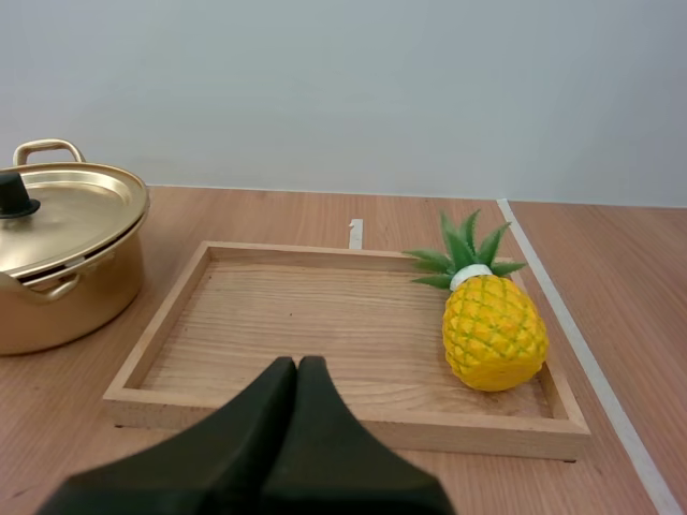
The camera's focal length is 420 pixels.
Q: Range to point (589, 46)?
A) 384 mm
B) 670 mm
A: A
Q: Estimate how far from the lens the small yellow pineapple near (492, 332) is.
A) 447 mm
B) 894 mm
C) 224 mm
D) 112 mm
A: C
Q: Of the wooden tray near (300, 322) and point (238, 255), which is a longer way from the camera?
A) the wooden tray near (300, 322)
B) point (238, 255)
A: B
